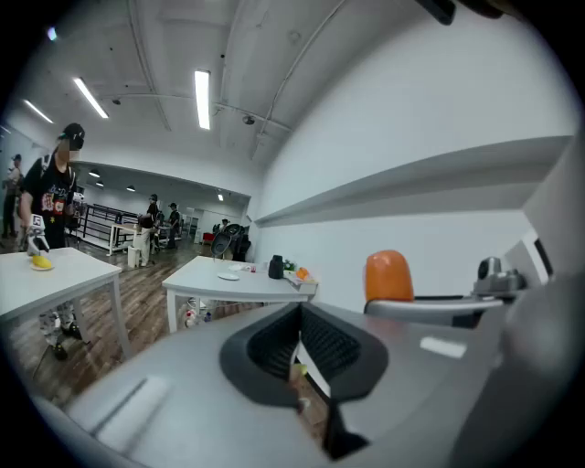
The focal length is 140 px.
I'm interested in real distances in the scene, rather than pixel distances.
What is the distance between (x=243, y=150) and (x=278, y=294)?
12.077 ft

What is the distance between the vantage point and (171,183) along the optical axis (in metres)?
4.201

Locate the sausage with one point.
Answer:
(388, 276)

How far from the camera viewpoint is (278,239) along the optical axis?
2011 mm

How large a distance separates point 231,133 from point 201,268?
2993mm

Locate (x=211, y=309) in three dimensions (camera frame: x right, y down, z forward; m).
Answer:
(-1.174, 1.065, 1.647)

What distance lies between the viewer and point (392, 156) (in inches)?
19.74

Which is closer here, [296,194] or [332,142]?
[332,142]

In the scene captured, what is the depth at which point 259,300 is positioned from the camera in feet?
2.746

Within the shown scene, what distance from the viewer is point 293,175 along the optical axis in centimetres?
154.2

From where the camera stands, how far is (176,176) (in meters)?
2.550

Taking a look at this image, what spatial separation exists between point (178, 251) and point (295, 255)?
15.223 ft

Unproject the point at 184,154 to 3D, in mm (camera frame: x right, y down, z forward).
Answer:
(-2711, -1963, 2581)

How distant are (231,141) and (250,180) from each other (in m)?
1.097

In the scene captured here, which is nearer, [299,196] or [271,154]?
[299,196]

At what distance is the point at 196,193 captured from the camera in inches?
184.37

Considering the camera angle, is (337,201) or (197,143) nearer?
(337,201)

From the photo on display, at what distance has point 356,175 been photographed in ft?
2.259
